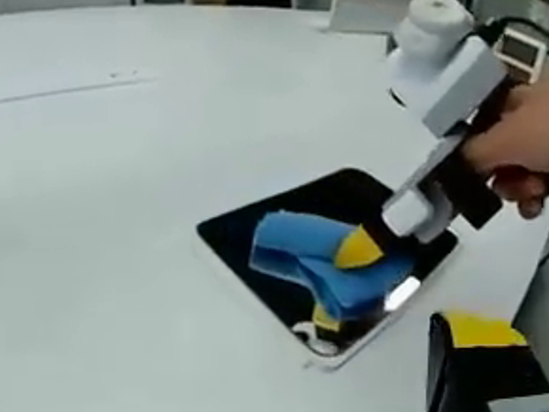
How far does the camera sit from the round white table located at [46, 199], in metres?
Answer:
roughly 0.326 metres
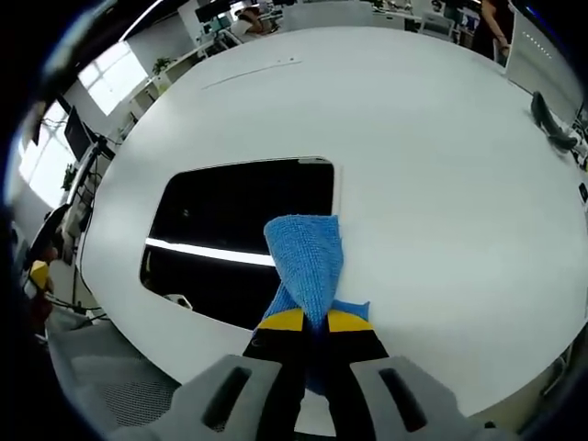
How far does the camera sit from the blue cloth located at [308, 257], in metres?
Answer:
roughly 0.105 metres
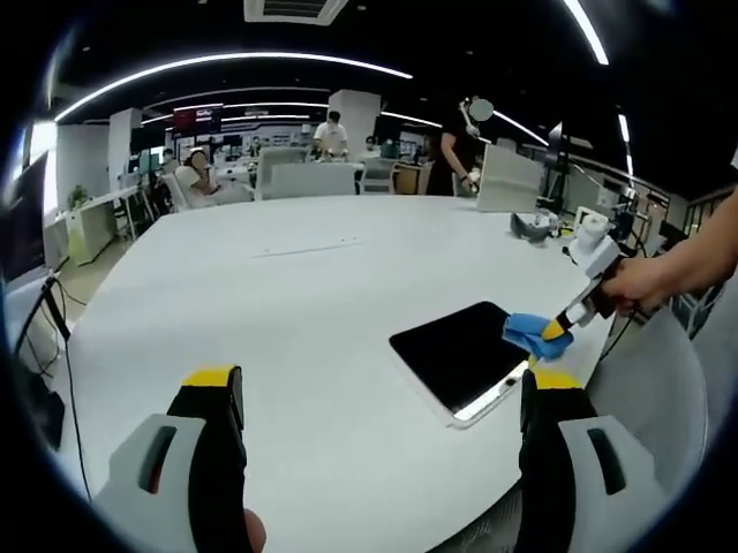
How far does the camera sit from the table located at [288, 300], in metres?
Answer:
roughly 0.404 metres
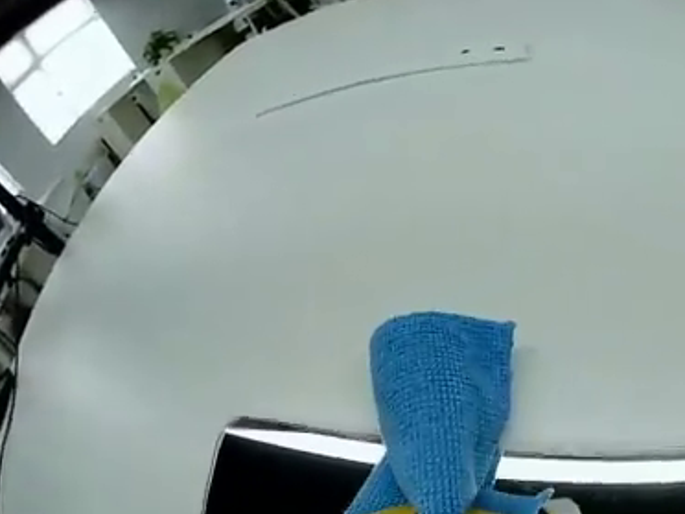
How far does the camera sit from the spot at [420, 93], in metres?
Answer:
roughly 0.296 metres
